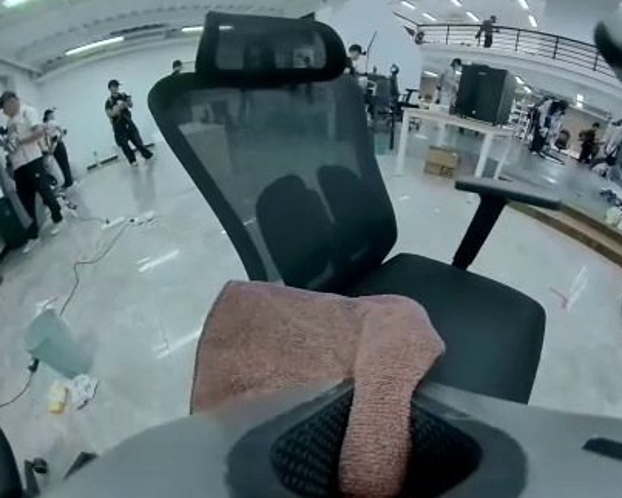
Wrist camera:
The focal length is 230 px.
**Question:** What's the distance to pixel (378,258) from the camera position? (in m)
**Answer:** I'd say 0.683 m.

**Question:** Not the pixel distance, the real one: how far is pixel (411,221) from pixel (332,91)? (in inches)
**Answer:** It comes to 55.4 in.

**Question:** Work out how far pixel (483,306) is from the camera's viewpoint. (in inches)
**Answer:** Estimated at 17.2 in.

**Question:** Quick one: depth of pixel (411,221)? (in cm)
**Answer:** 174.6 cm or so.

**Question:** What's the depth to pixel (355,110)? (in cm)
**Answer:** 60.6 cm or so.

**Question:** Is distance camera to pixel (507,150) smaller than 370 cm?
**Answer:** yes

